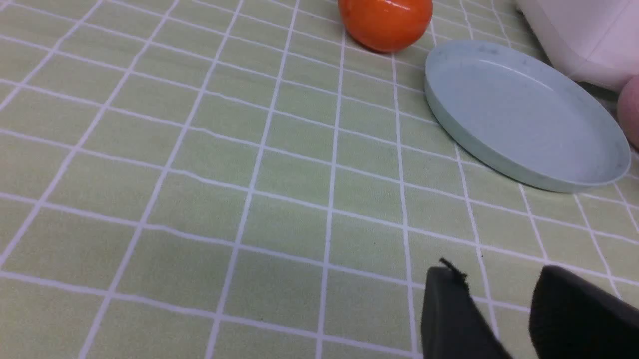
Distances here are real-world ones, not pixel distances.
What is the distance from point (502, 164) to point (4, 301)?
30.2cm

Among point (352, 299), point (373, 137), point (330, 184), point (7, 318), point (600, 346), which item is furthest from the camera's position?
point (373, 137)

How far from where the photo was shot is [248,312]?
21.0 centimetres

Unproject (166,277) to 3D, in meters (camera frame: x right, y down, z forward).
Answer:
(-0.072, 0.043, 0.210)

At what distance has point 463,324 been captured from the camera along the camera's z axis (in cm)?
8.9

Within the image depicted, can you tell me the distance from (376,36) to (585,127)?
20.4cm

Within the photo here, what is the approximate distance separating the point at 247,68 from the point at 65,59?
12.3cm

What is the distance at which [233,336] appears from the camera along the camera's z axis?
20.0cm

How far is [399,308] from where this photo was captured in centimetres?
23.8

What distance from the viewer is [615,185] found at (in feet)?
1.290

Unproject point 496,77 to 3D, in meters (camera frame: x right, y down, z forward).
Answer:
(0.168, -0.104, 0.436)

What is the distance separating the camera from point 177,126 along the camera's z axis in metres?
0.283

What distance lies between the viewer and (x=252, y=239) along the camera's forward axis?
0.240m

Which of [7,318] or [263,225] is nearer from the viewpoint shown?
[7,318]

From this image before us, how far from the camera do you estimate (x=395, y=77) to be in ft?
1.359

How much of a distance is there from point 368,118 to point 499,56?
0.596 feet

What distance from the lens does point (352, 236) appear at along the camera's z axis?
0.263 metres

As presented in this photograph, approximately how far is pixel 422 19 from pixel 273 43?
0.129 meters

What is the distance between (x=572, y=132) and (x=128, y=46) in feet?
1.214

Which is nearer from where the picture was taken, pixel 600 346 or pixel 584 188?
pixel 600 346

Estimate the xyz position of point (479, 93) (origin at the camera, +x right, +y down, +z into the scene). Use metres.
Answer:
(0.141, -0.083, 0.407)

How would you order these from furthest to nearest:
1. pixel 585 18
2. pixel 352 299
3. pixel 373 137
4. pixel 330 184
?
pixel 585 18, pixel 373 137, pixel 330 184, pixel 352 299
